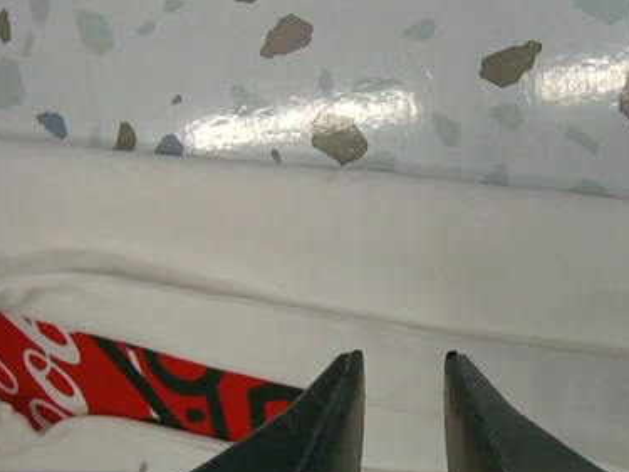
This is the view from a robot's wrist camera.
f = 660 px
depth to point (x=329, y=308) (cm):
24.0
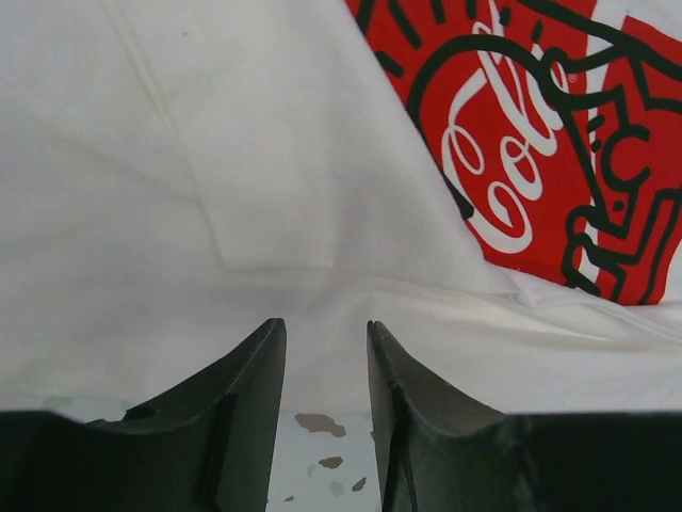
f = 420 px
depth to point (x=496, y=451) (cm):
3.5
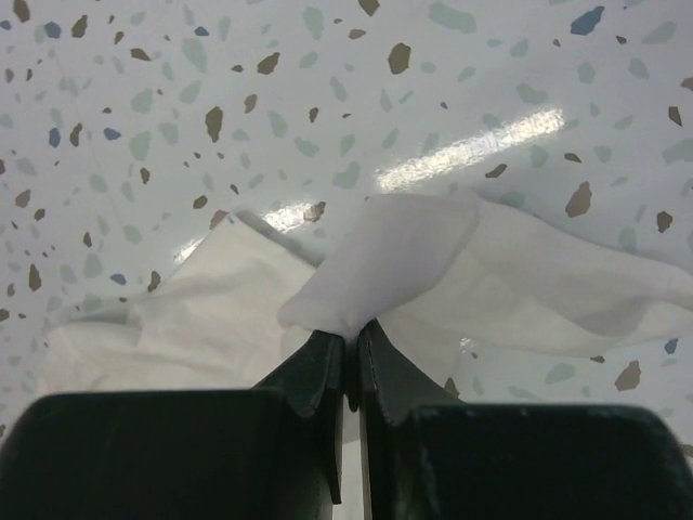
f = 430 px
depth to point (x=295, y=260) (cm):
30.7
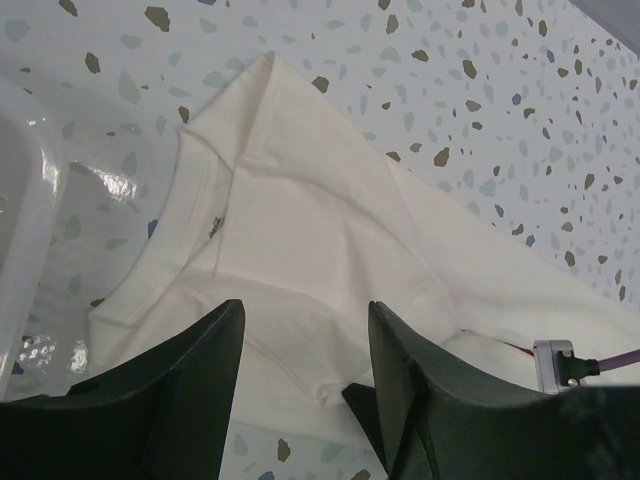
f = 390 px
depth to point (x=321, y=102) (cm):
33.2
